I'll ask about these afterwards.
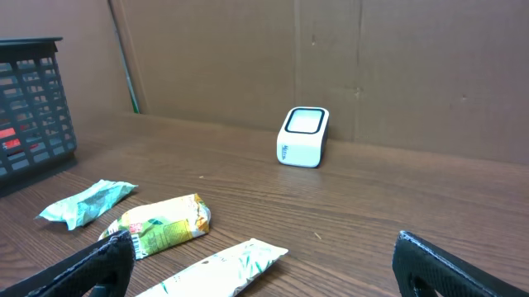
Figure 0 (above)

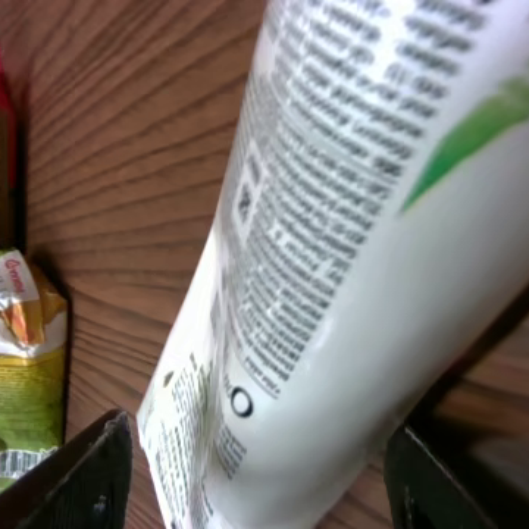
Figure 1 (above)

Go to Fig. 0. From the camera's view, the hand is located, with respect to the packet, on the right.
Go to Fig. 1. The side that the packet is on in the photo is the left.
